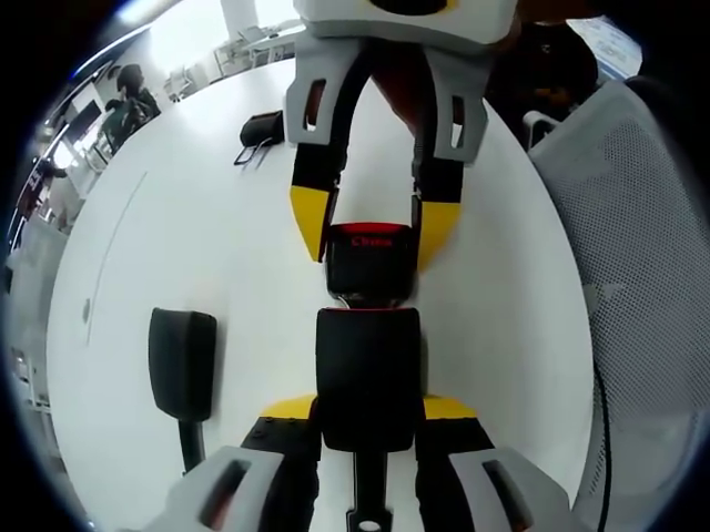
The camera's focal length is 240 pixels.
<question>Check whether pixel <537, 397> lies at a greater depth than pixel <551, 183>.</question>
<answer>No</answer>
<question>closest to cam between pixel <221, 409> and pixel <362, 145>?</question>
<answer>Pixel <221, 409></answer>
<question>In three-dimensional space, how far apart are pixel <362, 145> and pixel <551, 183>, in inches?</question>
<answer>8.2 in</answer>
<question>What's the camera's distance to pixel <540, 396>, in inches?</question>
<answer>4.4 in</answer>
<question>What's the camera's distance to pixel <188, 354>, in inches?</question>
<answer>4.1 in</answer>
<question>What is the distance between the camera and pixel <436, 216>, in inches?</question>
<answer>4.5 in</answer>
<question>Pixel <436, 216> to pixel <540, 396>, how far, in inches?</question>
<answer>5.4 in</answer>
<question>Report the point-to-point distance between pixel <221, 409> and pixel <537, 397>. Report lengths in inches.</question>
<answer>8.2 in</answer>
